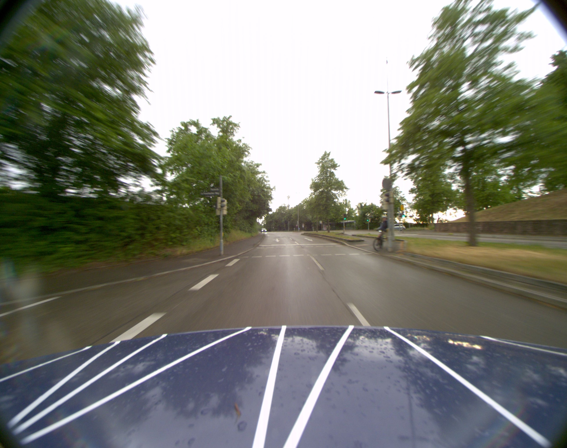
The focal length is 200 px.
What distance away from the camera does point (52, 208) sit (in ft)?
20.8

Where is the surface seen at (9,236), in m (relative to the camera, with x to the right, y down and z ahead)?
(-7.97, 0.30, 5.76)

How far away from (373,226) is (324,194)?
3397 centimetres

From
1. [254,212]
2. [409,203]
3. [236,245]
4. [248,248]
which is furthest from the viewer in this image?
[409,203]

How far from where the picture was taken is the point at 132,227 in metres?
7.91

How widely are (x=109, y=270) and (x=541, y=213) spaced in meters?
30.7

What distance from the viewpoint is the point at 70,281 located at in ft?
19.7

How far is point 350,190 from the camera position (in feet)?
87.0

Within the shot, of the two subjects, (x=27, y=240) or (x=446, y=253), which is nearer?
(x=27, y=240)

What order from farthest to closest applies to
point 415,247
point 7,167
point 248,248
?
point 248,248, point 415,247, point 7,167

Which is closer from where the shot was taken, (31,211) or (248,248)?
(31,211)

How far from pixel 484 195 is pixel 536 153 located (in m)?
35.5

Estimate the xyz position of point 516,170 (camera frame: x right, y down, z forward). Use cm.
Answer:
(679, -162, 582)

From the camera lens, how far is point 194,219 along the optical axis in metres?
11.0

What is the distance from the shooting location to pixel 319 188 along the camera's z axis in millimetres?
27195

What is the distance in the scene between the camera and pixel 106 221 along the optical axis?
7770 millimetres

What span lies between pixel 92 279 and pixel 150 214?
10.7 feet

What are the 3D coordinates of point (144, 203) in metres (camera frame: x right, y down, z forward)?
(-5.94, -0.95, 8.44)

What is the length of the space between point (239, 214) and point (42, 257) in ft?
64.1

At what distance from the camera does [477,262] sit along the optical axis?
630 cm

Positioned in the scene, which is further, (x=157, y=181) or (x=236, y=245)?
(x=236, y=245)

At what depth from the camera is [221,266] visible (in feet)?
28.1

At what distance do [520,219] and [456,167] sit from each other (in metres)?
17.5
